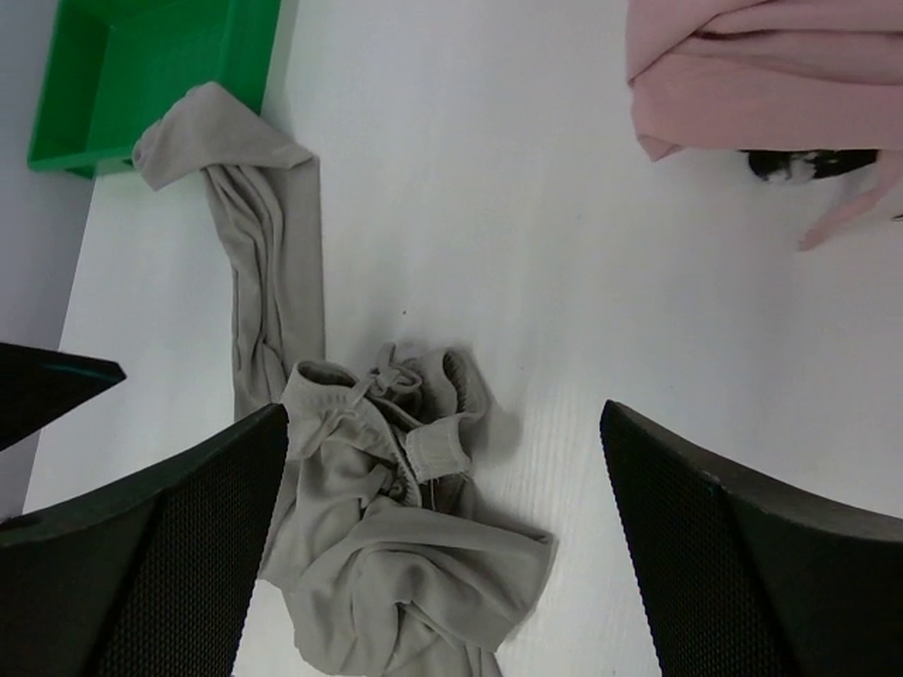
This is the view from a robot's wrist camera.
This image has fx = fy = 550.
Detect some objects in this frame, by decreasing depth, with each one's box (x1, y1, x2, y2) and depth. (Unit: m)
- green plastic bin: [28, 0, 281, 178], 0.741 m
- gray cloth: [133, 83, 325, 417], 0.522 m
- gray cloth: [261, 348, 552, 677], 0.342 m
- pink cloth: [626, 0, 903, 248], 0.212 m

